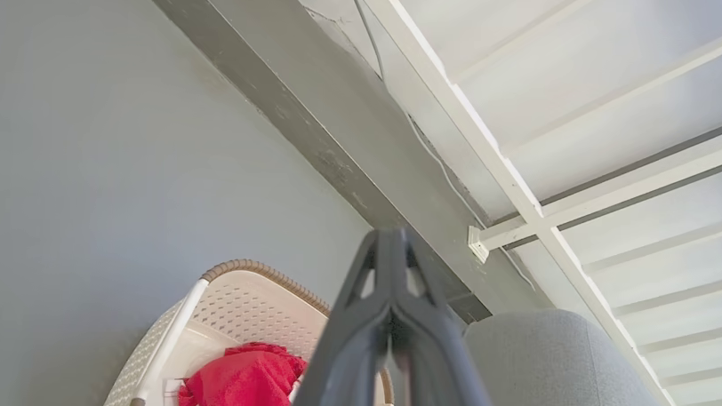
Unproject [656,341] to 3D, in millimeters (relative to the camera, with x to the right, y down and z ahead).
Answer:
(811, 380, 1136)

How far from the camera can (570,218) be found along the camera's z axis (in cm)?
92.9

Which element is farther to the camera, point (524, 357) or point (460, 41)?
point (460, 41)

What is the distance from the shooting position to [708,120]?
2.837 ft

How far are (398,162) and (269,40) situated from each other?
356 mm

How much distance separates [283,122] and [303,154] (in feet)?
0.228

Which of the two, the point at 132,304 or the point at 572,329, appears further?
the point at 572,329

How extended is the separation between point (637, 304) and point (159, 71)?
46.46 inches

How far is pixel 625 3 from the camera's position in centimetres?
81.6

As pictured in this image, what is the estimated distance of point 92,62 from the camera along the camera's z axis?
22.24 inches

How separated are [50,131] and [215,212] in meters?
0.215

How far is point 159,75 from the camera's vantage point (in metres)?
0.636

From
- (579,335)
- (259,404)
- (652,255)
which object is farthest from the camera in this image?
(652,255)

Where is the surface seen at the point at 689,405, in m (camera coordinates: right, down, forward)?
(0.996, 0.615, 1.232)

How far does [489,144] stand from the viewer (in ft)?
2.817

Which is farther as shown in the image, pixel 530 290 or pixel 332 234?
pixel 530 290

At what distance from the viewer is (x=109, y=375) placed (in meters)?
0.440

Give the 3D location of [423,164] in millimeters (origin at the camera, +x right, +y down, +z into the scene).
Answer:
(148, -91, 1026)

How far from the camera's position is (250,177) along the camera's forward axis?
69.1 centimetres

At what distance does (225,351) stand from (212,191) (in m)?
0.227

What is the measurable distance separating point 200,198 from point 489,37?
2.360 feet

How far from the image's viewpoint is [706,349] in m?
1.111

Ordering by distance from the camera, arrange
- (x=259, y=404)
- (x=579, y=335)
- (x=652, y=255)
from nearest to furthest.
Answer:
1. (x=259, y=404)
2. (x=579, y=335)
3. (x=652, y=255)
